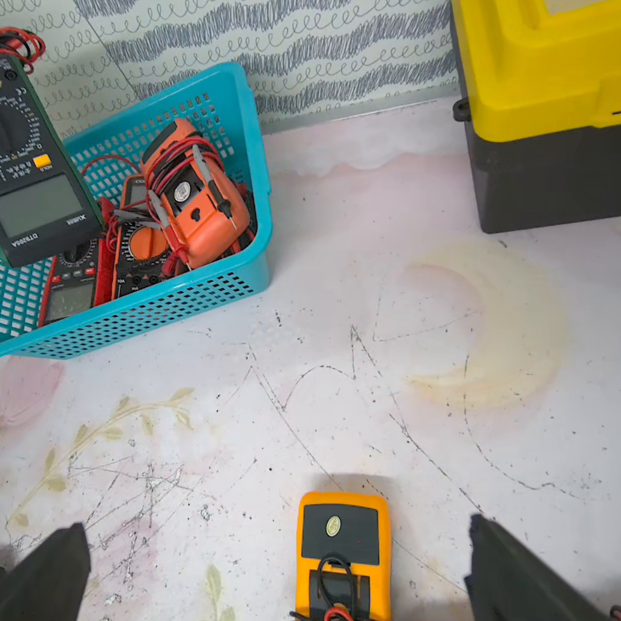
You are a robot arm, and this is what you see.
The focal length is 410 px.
[INFO] claw tip to the yellow multimeter seen at 346,528 distance: 230 mm
[INFO] gripper lateral delta to the green-cased multimeter seen at 40,213: left: 198 mm
[INFO] the green-cased multimeter seen at 40,213 vertical misalignment, end effector frame: up: 6 mm
